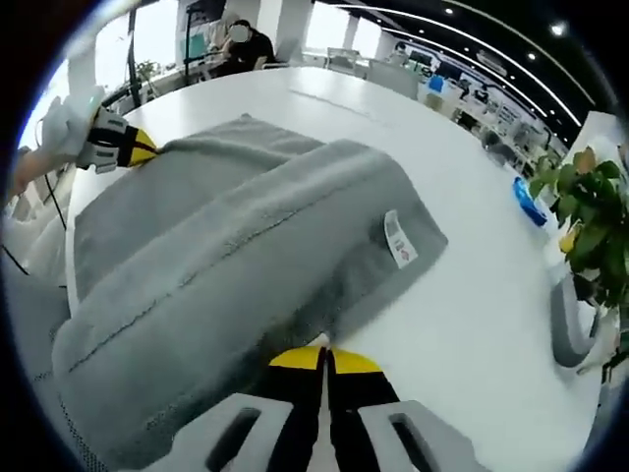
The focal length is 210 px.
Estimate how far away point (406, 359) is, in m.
0.12
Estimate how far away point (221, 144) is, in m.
0.22
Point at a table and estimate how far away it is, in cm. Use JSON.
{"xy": [472, 324], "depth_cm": 14.2}
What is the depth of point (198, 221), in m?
0.14
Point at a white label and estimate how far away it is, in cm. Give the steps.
Pixel: (398, 238)
Endpoints: (385, 215), (408, 263)
Size in the image = √((408 - 385)² + (263 - 215)²) = 53 px
True size ≈ 4.5 cm
Distance = focal length · true size / size in the image = 210 · 4.5 / 53 = 17.8 cm
